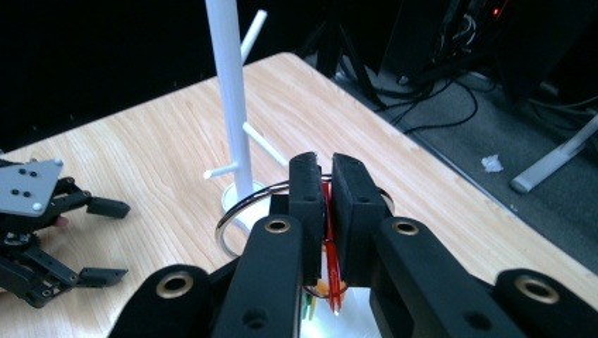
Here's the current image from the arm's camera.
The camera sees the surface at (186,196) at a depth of 38.7 centimetres.
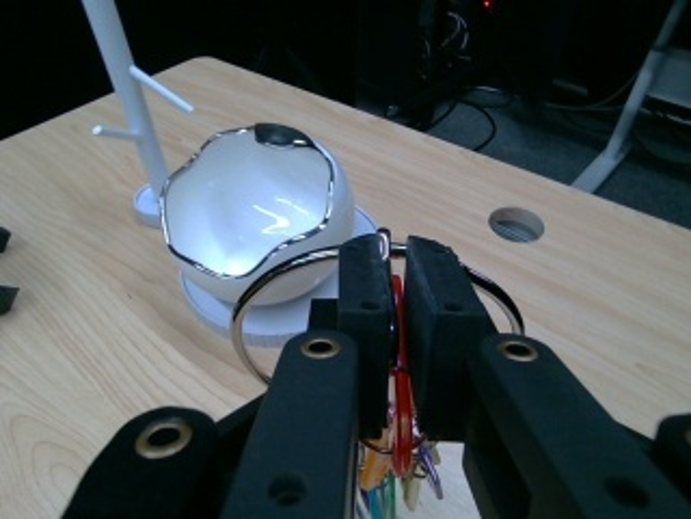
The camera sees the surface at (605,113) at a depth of 181.0 centimetres.
